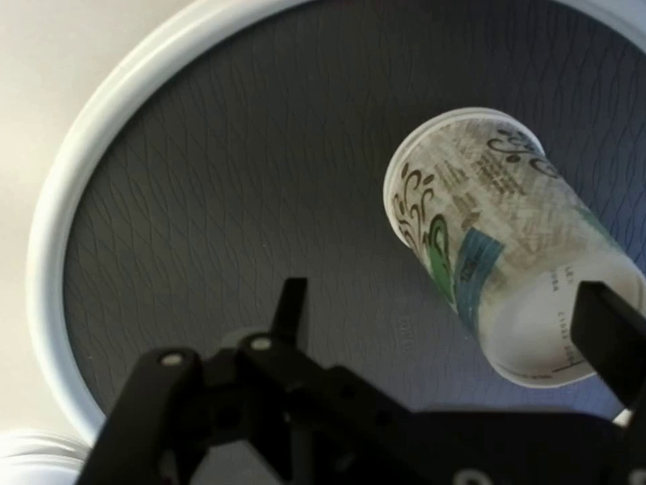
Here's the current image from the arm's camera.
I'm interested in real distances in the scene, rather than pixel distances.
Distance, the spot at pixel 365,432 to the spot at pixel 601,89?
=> 9.9 inches
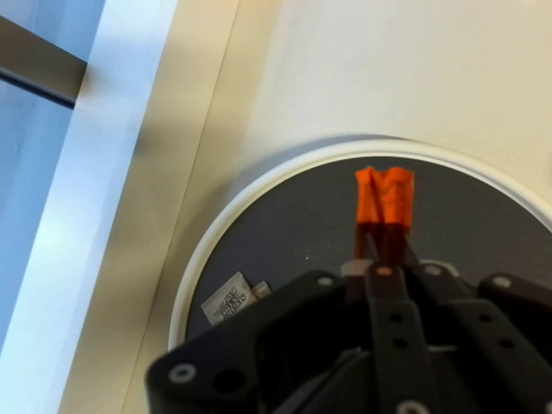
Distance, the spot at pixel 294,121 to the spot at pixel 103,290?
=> 11.1 inches
